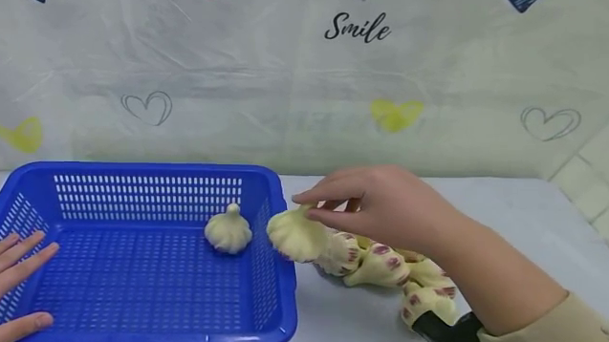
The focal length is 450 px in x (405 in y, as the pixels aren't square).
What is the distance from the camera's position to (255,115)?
717 millimetres

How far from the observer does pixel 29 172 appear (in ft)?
1.760

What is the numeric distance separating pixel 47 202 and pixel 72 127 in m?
0.161

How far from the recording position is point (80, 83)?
0.629 metres

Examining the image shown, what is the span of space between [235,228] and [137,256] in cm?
14.1

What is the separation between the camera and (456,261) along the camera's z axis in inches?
15.11

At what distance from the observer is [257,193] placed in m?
0.596

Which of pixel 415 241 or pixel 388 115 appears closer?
pixel 415 241

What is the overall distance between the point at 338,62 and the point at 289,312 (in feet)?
1.297

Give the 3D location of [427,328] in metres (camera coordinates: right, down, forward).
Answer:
(0.107, 0.156, 0.425)

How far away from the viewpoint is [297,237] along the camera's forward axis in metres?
0.448

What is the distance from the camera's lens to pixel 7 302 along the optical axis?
472mm

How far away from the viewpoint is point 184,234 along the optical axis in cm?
61.3

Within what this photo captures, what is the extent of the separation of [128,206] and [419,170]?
487 mm

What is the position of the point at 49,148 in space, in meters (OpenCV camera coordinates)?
(-0.388, -0.039, 0.636)

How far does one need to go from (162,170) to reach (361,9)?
0.353 metres

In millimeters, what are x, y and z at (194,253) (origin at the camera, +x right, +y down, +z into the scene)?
(-147, 124, 592)

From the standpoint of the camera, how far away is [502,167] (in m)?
0.804

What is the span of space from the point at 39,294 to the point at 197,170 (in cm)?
25.9
